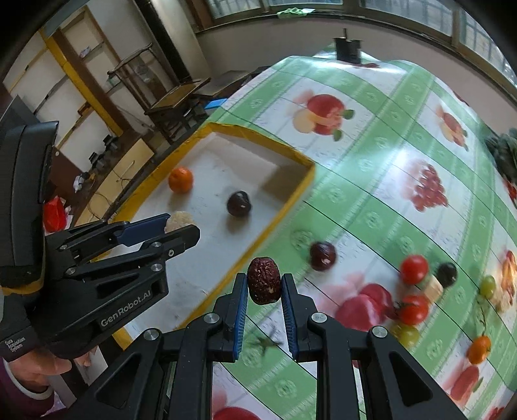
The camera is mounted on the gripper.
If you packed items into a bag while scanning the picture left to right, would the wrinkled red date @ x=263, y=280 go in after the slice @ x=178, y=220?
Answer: Yes
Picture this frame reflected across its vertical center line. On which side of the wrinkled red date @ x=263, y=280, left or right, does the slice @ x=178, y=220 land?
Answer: Right
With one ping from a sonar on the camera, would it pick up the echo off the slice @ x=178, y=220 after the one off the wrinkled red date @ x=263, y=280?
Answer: Yes
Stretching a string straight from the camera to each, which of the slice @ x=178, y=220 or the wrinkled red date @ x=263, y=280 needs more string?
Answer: The slice
